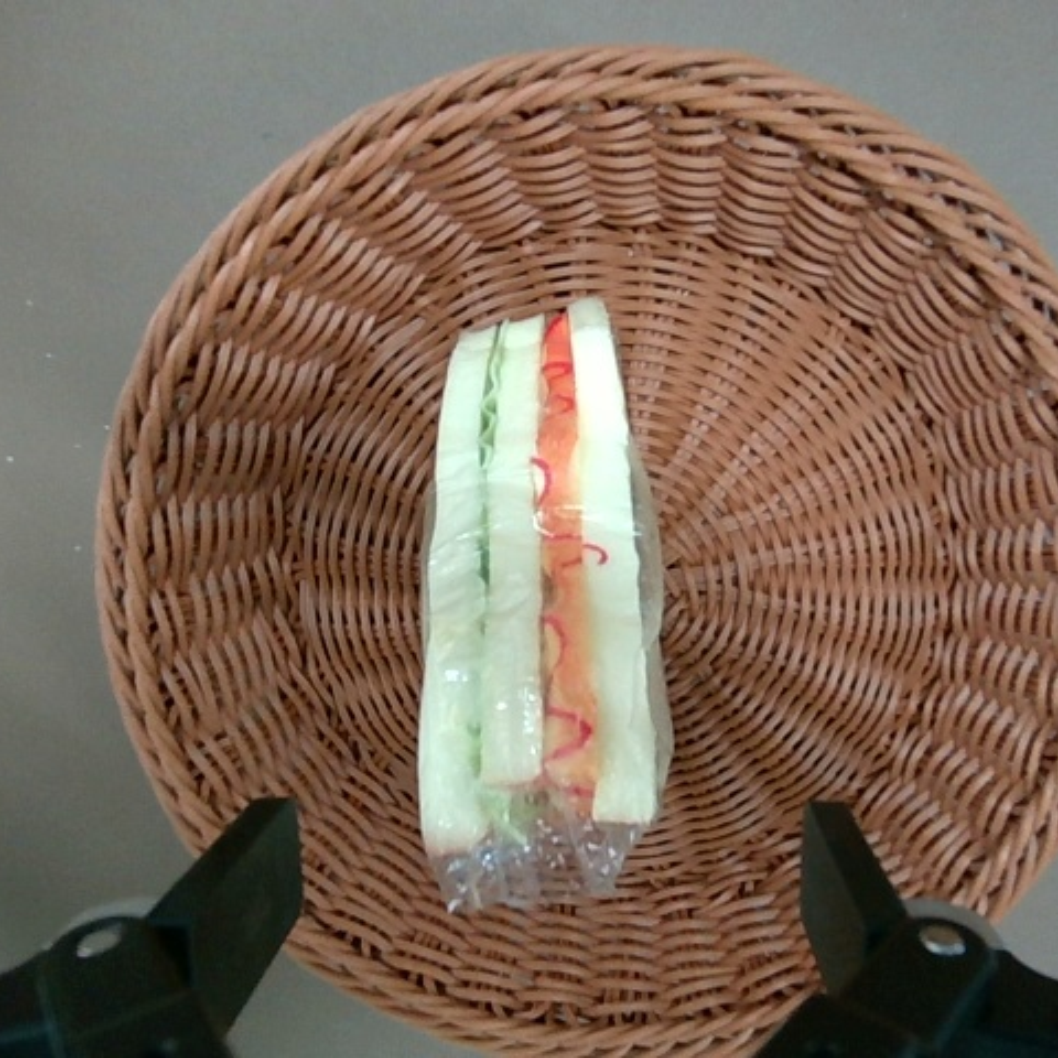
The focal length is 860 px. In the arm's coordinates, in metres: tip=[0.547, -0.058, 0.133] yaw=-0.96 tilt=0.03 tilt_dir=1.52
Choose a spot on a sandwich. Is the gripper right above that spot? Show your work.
Sandwich: at (538, 563)
Where the gripper would land: (560, 797)
Gap right in the image ≈ -0.007 m
Gap up in the image ≈ 0.042 m
Image right, in the arm's axes = (cos(yaw), sin(yaw)) = (cos(-0.96), sin(-0.96)) = (0.574, -0.819)
Image up, in the arm's axes = (-sin(yaw), cos(yaw)) = (0.819, 0.574)
Move = gap right · image right + gap up · image up = -0.007 · (0.574, -0.819) + 0.042 · (0.819, 0.574) = (0.030, 0.030) m
Goal = tip + move = (0.547, -0.058) + (0.030, 0.030) = (0.577, -0.028) m
Distance to move = √(0.030² + 0.030²) = 0.042 m
Lined up (within 0.02 m)? 0.042 ≥ 0.02, so no
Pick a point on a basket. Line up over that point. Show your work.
Basket: at (913, 552)
Where the gripper would land: (560, 797)
Gap right in the image ≈ 0.105 m
Gap up in the image ≈ 0.030 m
Image right, in the arm's axes = (cos(yaw), sin(yaw)) = (cos(-0.96), sin(-0.96)) = (0.574, -0.819)
Image up, in the arm's axes = (-sin(yaw), cos(yaw)) = (0.819, 0.574)
Move = gap right · image right + gap up · image up = 0.105 · (0.574, -0.819) + 0.030 · (0.819, 0.574) = (0.085, -0.069) m
Goal = tip + move = (0.547, -0.058) + (0.085, -0.069) = (0.632, -0.127) m
Distance to move = √(0.085² + (-0.069)²) = 0.109 m
Lined up before the move (within 0.02 m)? 0.109 ≥ 0.02, so no
